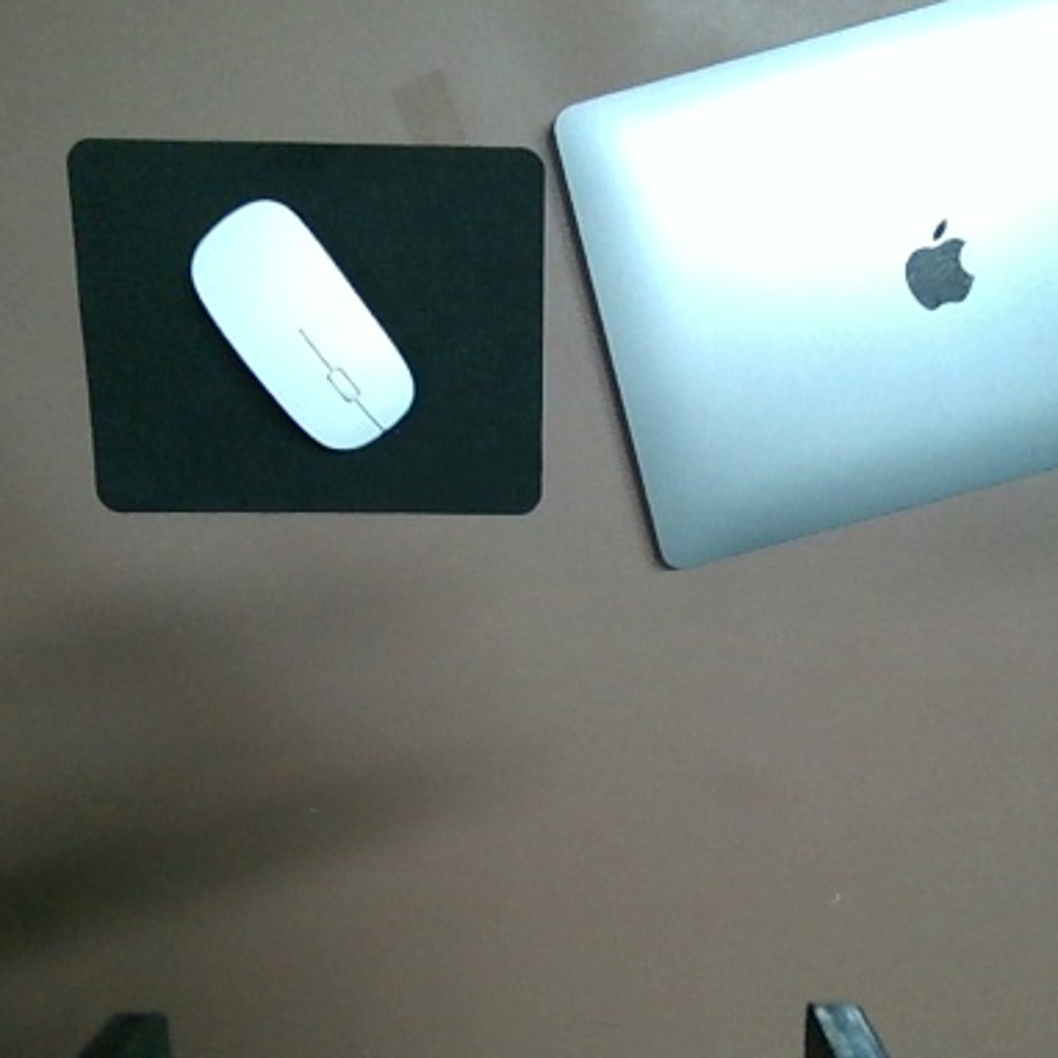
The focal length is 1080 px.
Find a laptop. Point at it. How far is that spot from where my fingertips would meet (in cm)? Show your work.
Where the fingertips would meet: at (495, 1032), depth ≈ 16.4 cm
Laptop: at (920, 256), depth ≈ 48.0 cm
Ahead = object depth - fingertip depth = 48.0 - 16.4 = 31.6 cm
Right of the fingertips ≈ 17.1 cm
Down from the fingertips ≈ -22.9 cm
Total distance = sqrt(ahead^2 + right^2 + down^2) = sqrt(31.6^2 + 17.1^2 + (-22.9)^2) = 42.6 cm
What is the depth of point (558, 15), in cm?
45.2
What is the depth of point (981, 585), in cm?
53.1
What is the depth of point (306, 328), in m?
0.460
